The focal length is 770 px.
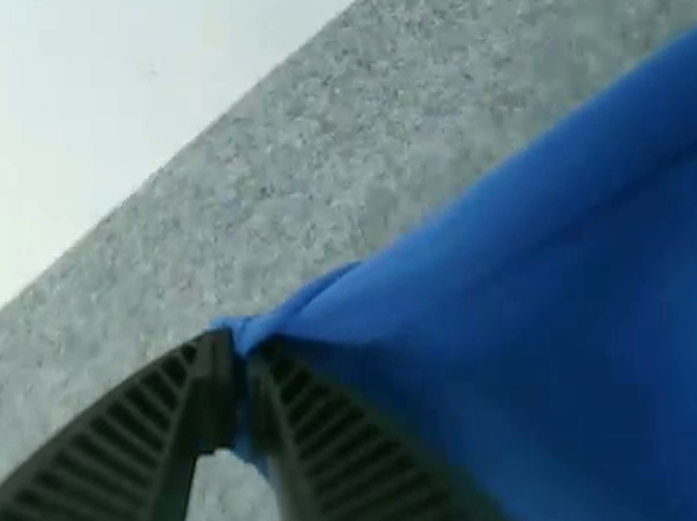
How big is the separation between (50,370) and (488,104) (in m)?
0.202

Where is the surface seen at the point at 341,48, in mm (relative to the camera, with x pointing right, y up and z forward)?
(-3, 88, 316)

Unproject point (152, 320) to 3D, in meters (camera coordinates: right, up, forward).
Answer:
(-0.077, -0.024, 0.298)

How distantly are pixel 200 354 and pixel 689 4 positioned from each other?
216 millimetres

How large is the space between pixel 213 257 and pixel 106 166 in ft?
0.217

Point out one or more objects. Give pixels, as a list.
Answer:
- blue shirt (626, 322)

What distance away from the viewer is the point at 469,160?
0.885 ft

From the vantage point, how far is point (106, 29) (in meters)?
0.277

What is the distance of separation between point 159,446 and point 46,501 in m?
0.017

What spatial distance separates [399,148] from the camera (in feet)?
0.931

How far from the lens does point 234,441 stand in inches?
4.97

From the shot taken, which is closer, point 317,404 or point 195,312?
point 317,404

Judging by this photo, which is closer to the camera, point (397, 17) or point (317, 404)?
point (317, 404)

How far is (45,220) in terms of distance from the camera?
32.0 centimetres

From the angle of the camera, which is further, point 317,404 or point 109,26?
point 109,26

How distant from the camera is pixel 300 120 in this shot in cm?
30.9

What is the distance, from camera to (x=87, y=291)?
31.9 centimetres

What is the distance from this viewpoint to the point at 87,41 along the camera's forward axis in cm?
27.7
